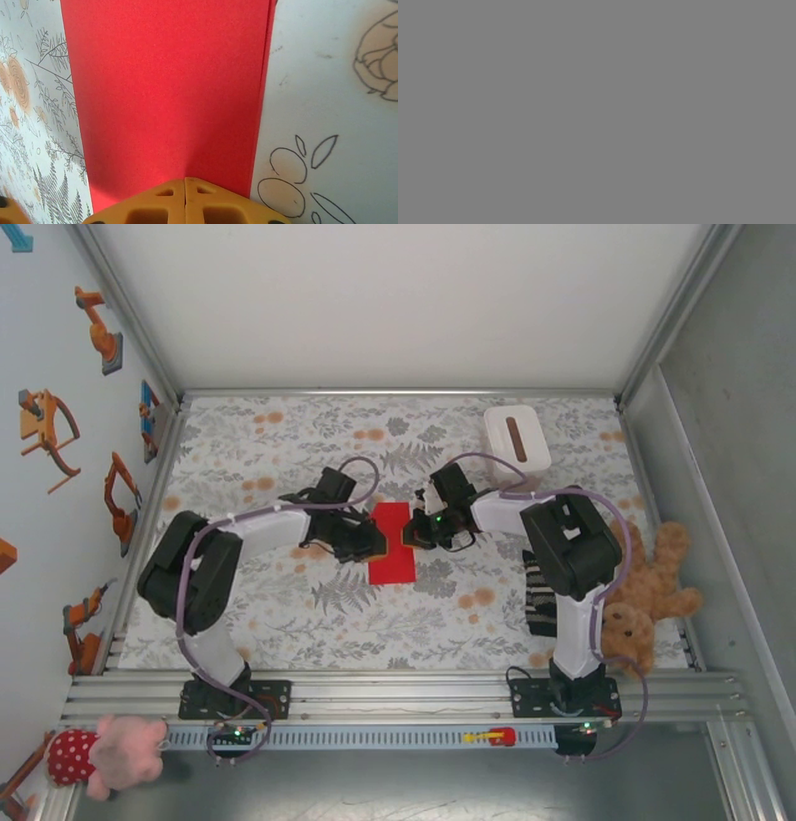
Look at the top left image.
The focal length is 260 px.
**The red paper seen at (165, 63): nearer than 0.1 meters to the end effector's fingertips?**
Yes

